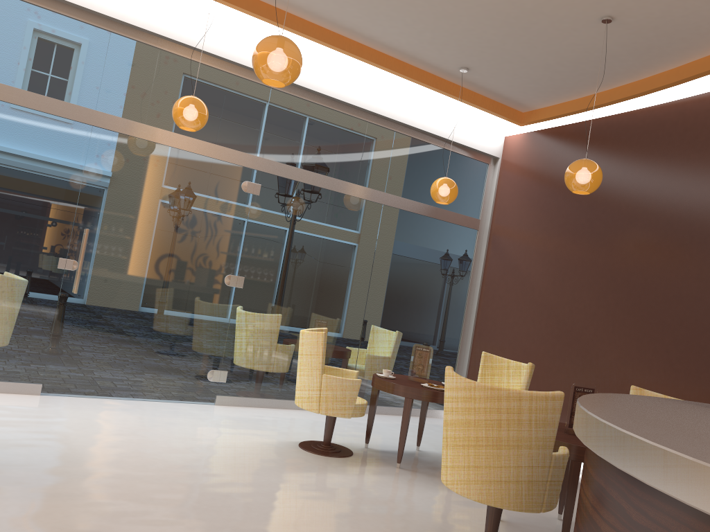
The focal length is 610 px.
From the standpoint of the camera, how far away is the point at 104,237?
227 inches

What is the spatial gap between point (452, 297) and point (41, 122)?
505 cm

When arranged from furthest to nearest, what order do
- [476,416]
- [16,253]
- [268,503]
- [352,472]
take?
[16,253] → [352,472] → [268,503] → [476,416]

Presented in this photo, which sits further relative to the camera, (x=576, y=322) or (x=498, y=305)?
(x=498, y=305)

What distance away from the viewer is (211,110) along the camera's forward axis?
6.23 m

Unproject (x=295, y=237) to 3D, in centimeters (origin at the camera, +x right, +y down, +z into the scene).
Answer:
(-65, -31, 678)

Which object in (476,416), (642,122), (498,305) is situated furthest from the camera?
(498,305)

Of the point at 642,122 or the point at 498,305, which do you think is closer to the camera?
the point at 642,122

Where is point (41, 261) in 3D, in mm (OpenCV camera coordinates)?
(-2803, -40, 5494)

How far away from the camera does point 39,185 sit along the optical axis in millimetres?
5466

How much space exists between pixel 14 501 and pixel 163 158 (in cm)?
363

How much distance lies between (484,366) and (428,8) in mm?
3460

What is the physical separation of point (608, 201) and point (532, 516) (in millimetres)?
3636

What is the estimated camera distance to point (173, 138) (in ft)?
19.8

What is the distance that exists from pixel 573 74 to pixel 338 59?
2496 millimetres

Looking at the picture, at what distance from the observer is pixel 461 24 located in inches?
225

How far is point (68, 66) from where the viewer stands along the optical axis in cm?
554

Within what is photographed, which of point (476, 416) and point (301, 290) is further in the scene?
point (301, 290)

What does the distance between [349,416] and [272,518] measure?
5.20ft

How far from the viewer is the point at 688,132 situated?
19.4ft

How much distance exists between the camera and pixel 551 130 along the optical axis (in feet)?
24.7

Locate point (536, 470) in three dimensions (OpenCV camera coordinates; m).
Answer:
(0.96, 1.08, 3.27)

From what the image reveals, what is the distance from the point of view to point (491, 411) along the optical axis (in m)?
3.30
